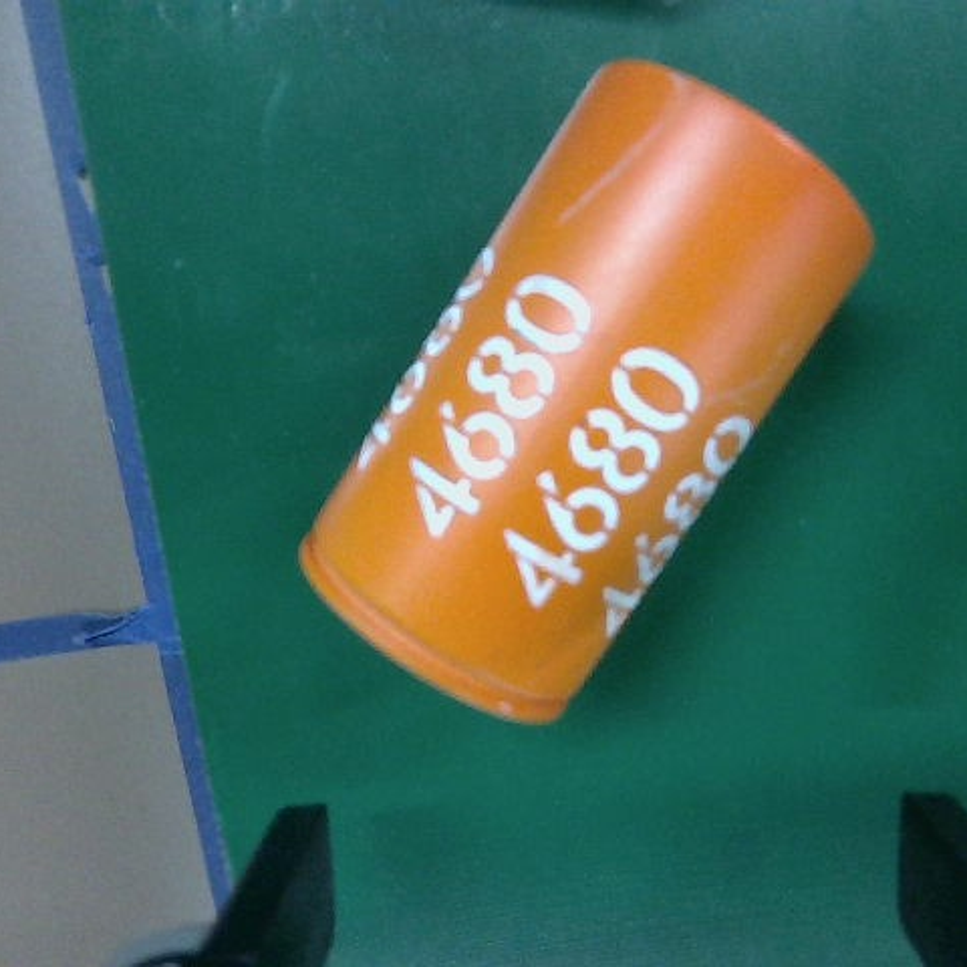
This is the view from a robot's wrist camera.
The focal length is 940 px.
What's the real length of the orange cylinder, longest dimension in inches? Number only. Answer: 3.1
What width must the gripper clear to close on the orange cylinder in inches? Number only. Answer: 1.7
